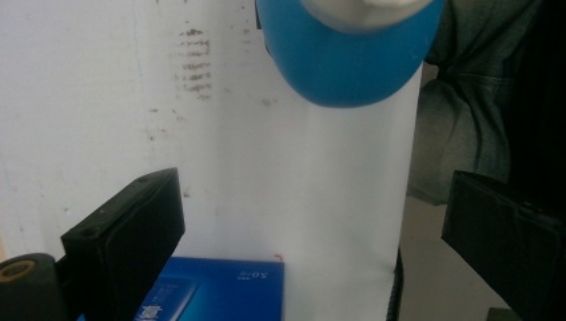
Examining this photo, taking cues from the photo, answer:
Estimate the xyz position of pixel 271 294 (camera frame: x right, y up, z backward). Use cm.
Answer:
(-1.2, -14.2, -30.7)

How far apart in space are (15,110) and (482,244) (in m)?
0.443

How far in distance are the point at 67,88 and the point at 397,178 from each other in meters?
0.382

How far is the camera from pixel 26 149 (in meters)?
0.338

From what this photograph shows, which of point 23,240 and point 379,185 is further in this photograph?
point 23,240

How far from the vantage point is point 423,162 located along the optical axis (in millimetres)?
427

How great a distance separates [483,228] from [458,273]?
124.9cm

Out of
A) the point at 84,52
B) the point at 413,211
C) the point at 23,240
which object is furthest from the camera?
the point at 413,211

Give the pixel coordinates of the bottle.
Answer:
(347,60)

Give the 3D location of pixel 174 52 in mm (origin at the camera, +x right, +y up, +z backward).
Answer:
(-115, 114, -305)

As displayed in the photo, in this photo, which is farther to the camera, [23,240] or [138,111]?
[23,240]

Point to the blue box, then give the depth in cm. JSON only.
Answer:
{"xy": [220, 292], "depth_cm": 31.1}

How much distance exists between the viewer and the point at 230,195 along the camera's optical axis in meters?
0.343

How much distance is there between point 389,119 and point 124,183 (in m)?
0.314

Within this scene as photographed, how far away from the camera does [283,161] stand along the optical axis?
0.330m

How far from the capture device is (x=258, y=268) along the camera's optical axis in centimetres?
35.0

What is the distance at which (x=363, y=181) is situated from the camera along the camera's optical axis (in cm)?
33.3

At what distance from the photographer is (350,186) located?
0.335m

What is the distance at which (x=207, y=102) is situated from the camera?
0.316 metres
